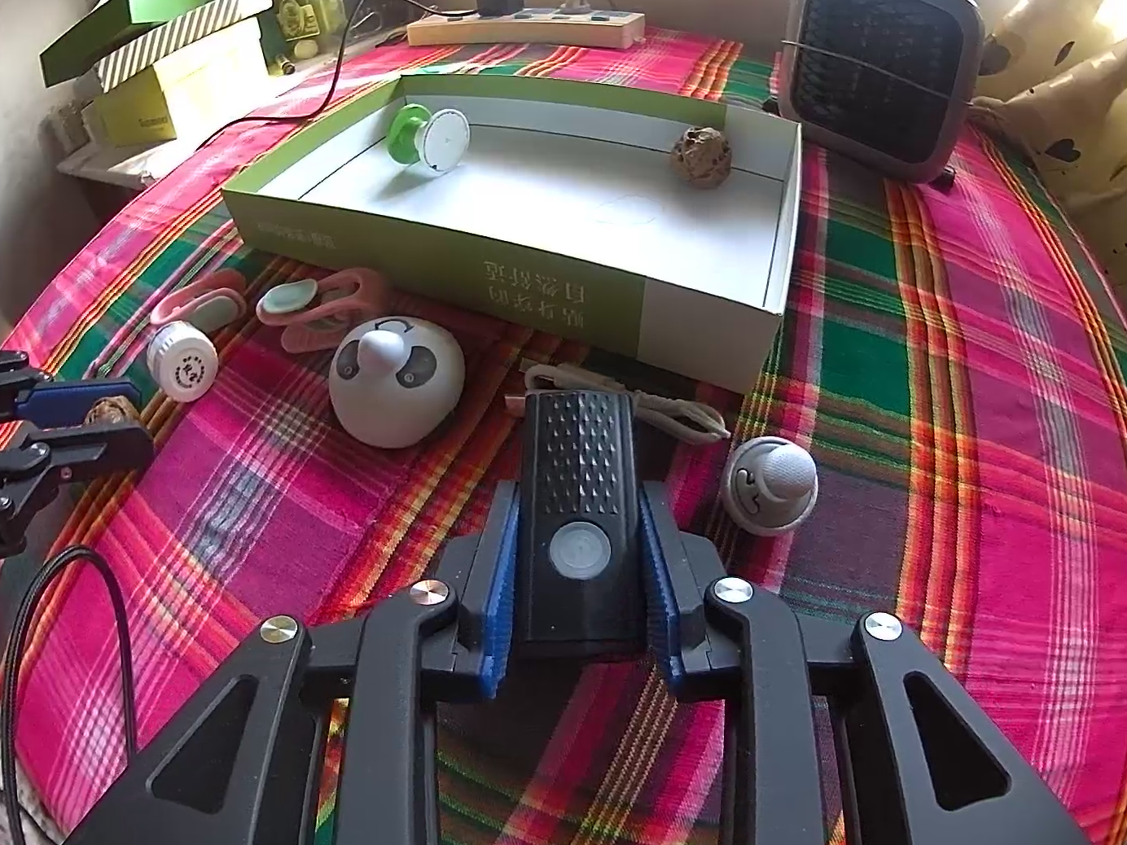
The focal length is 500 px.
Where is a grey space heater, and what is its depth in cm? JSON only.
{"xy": [883, 42], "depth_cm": 19.1}
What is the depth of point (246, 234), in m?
0.203
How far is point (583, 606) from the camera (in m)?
0.095
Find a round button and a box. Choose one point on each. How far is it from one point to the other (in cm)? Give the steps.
Round button: at (579, 545), depth ≈ 10.3 cm
Box: at (566, 226), depth ≈ 20.6 cm
Difference in the image plane ≈ 9.8 cm
Depth difference = 20.6 − 10.3 = 10.3 cm
Straight-line distance = √(difference in the image plane² + depth difference²) = √(9.8² + 10.3²) = 14.2 cm
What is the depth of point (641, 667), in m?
0.103
